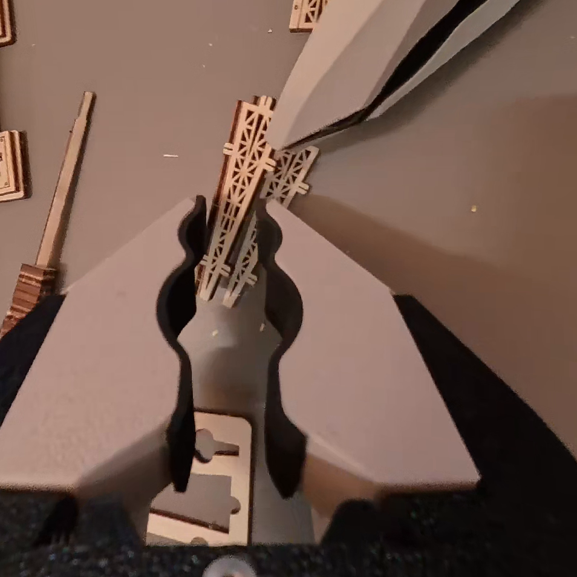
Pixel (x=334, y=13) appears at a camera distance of 0.098 m.
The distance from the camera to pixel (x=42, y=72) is 0.165 m.
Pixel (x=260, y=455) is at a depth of 0.166 m.
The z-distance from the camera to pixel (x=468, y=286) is 0.154 m.
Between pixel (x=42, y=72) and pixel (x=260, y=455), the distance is 0.157 m.
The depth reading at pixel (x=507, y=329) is 0.153 m.
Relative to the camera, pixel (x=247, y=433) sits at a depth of 0.163 m.
